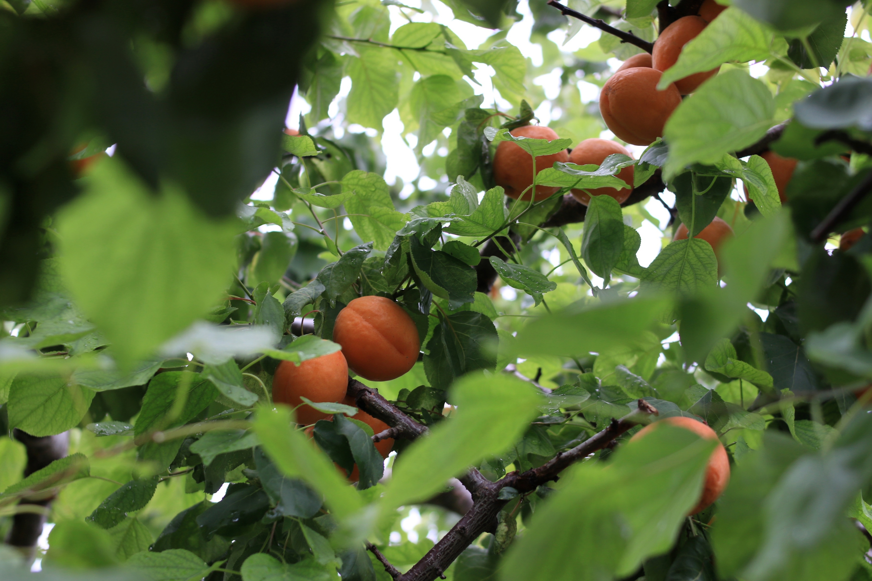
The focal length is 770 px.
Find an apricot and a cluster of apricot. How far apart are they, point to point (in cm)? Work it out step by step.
Apricot: pixel (714, 460), depth ≈ 34.5 cm
Cluster of apricot: pixel (359, 353), depth ≈ 44.3 cm
Gap in the image plane ≈ 17.3 cm
Depth gap = 44.3 - 34.5 = 9.8 cm
Total distance = √(gap in the image plane² + depth gap²) = √(17.3² + 9.8²) = 19.9 cm
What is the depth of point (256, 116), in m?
0.178
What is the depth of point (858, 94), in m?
0.235
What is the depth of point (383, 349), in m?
0.443
